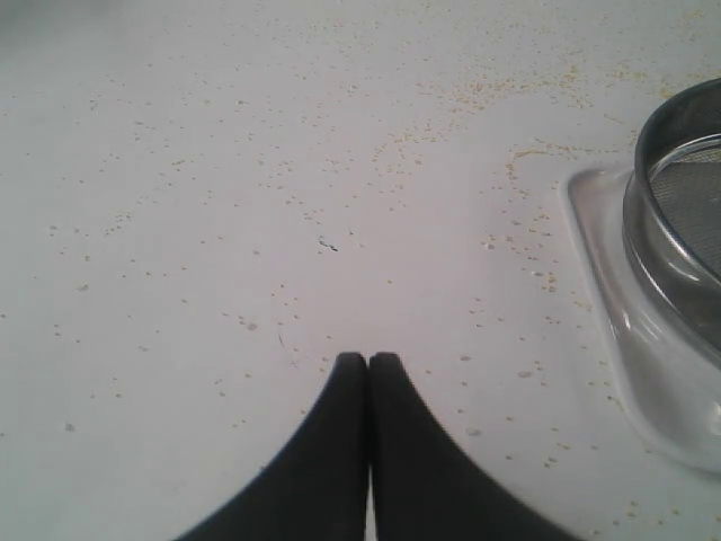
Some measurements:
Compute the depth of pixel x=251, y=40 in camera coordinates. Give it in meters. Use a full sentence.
The range from the camera to pixel x=251, y=40 is 0.520 meters.
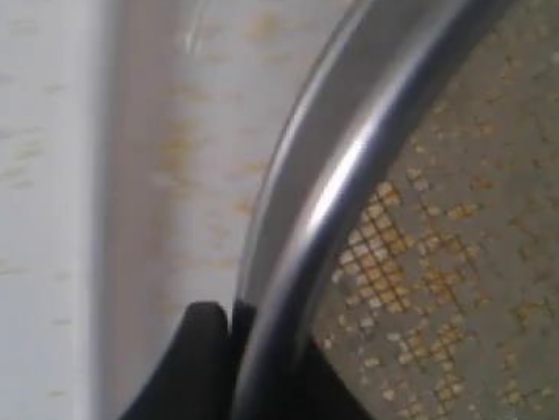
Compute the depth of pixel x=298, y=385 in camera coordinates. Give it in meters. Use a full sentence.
The range from the camera to pixel x=298, y=385 is 0.091 meters.
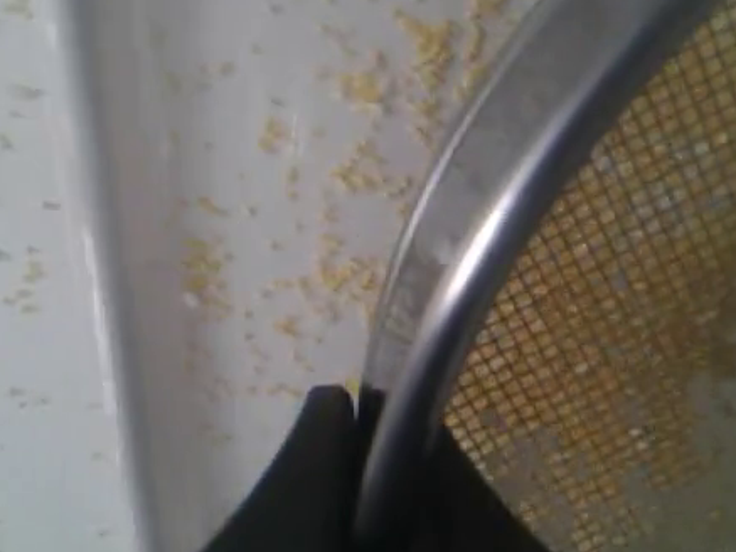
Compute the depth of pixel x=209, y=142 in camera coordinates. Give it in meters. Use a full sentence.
The range from the camera to pixel x=209, y=142 is 0.156 meters.
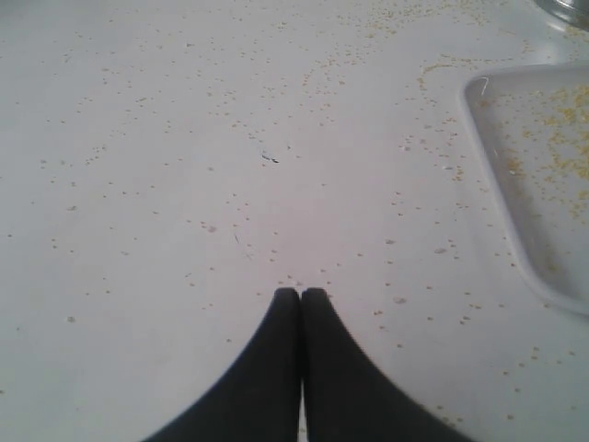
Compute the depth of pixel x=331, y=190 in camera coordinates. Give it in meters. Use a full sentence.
The range from the camera to pixel x=331, y=190 is 0.294 meters.
